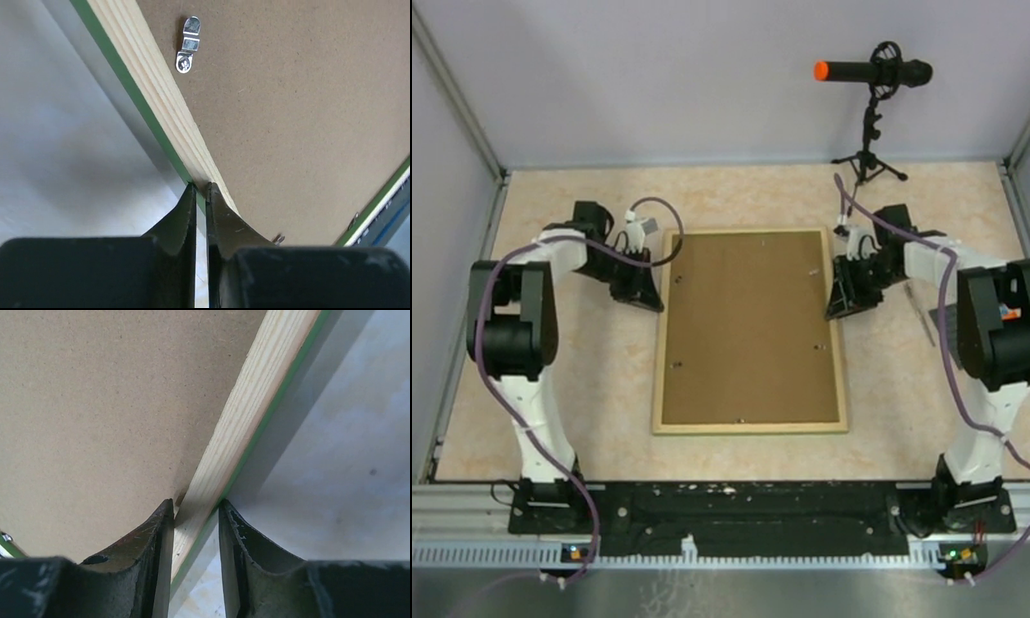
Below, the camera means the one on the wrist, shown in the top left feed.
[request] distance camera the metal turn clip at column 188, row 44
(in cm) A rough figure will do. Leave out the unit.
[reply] 12
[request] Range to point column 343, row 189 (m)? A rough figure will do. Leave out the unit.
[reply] 0.30
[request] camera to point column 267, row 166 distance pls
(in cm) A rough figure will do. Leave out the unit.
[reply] 20
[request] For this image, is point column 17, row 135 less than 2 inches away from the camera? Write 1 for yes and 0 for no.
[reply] 0
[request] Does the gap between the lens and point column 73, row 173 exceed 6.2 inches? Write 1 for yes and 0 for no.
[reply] 0
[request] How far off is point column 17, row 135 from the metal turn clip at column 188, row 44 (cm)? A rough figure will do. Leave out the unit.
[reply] 8
